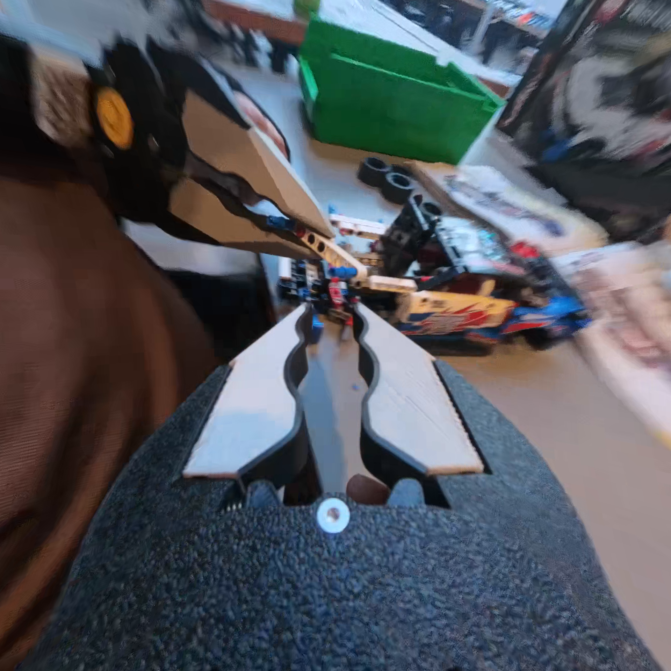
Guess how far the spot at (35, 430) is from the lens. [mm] 119 millimeters
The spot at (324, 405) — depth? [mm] 205 millimeters
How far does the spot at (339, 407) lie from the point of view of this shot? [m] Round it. 0.21 meters
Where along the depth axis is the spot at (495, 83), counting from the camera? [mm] 730 millimeters
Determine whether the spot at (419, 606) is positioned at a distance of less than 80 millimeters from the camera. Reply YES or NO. YES
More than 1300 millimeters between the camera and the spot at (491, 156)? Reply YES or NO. NO
